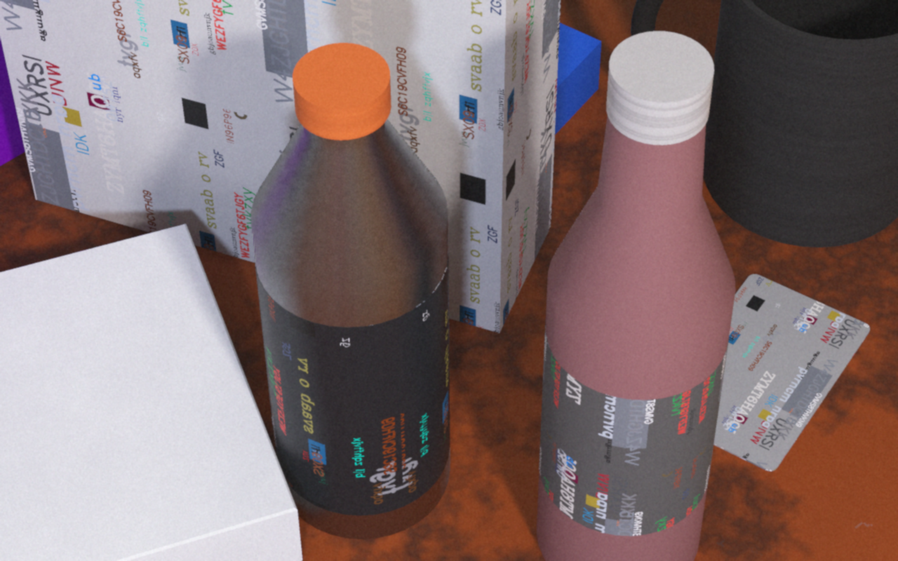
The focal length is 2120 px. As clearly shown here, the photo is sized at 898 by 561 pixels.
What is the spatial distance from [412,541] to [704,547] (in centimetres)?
10.7

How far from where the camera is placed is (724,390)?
0.822 metres

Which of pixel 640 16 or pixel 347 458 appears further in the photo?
pixel 640 16

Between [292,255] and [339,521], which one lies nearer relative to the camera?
[292,255]

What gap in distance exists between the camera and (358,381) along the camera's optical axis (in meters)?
0.710

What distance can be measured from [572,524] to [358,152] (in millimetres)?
164

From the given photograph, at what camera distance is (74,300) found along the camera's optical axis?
0.813m

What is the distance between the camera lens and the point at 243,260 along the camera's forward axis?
0.871 meters

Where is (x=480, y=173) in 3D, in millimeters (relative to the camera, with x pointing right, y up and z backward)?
(11, 39, -780)

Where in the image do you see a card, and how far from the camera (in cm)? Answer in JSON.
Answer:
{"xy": [779, 368], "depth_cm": 83.0}

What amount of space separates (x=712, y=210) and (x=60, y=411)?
0.287 metres

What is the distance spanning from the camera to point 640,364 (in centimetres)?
66.1

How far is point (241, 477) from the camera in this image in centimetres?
75.6

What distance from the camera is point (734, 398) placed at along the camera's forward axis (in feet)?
2.690

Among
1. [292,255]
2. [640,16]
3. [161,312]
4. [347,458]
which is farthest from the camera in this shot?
[640,16]

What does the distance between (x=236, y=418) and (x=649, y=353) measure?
0.185 metres

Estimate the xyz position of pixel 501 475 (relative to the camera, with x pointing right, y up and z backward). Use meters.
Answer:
(0.020, -0.073, -0.797)

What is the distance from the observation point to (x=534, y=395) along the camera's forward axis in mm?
822
